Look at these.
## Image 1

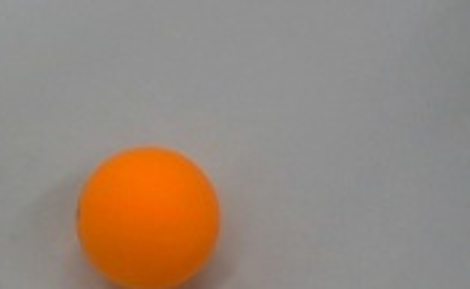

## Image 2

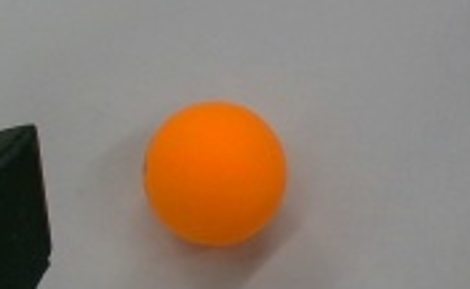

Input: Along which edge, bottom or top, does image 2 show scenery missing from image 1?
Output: Bottom
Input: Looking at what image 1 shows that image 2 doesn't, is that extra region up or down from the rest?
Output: Up
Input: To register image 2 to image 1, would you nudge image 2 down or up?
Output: Down
